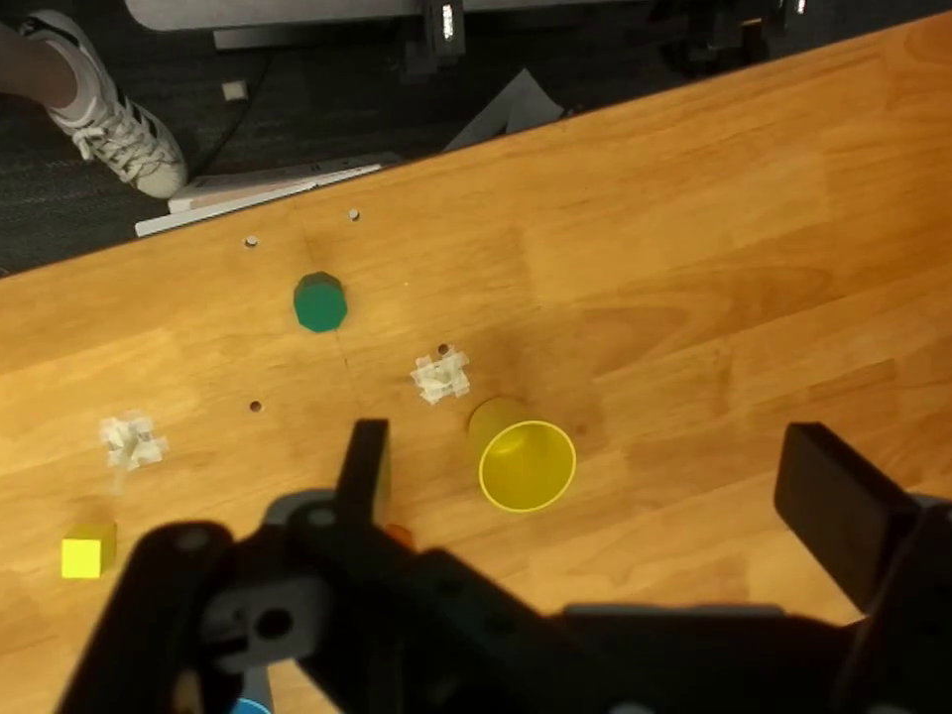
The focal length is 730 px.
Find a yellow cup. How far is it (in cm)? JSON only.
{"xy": [524, 447], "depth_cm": 63.7}
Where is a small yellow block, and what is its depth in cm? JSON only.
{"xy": [91, 538], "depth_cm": 56.8}
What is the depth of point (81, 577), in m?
0.606
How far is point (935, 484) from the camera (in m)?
0.755
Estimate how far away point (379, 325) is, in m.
0.589
